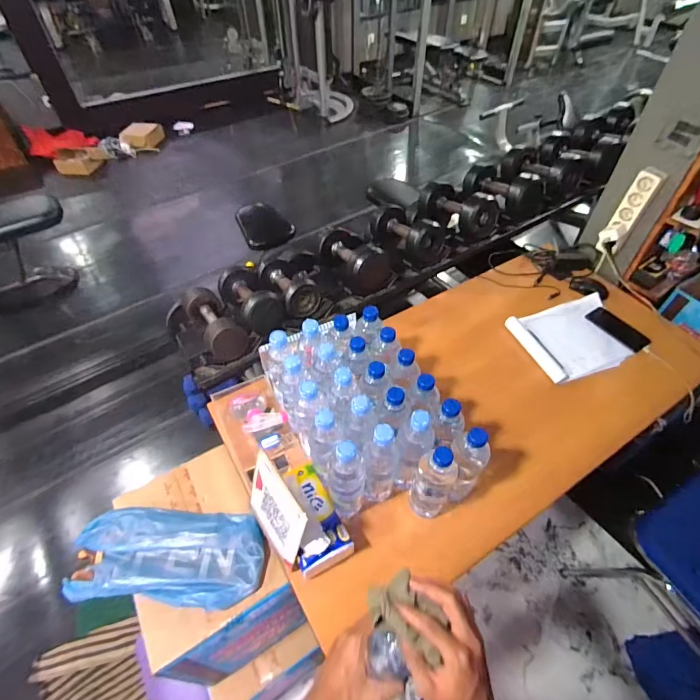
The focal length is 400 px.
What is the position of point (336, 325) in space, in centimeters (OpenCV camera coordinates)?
(-2.9, -5.4, 86.5)

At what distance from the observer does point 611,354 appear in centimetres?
113.0

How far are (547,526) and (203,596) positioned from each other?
1.404 metres

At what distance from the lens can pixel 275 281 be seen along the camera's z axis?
116.2 centimetres

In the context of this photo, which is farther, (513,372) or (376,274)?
(376,274)

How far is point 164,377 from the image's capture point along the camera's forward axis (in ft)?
7.234

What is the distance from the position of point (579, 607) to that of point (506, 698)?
40.3 cm

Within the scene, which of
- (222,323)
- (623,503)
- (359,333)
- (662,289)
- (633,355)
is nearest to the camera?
(359,333)

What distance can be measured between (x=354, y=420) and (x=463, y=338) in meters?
0.543

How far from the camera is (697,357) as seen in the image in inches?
47.66

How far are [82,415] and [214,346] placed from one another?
1.542m

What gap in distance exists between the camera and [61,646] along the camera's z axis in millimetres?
1417

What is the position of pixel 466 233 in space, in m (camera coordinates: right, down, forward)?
(0.379, -0.381, 1.314)

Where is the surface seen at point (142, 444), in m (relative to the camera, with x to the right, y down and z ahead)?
(-0.997, 0.452, 1.936)

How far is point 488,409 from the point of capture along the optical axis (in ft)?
3.197

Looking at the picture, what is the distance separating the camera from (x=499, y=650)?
1366mm

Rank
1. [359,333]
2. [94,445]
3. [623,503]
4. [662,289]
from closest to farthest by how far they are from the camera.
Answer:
[359,333]
[662,289]
[623,503]
[94,445]

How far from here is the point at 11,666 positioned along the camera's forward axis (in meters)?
1.432

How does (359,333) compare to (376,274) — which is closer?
(359,333)

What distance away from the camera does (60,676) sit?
4.427 ft

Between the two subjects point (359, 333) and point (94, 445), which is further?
point (94, 445)

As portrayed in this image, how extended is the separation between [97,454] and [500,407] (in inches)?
73.67

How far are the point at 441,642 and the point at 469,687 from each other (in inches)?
1.97
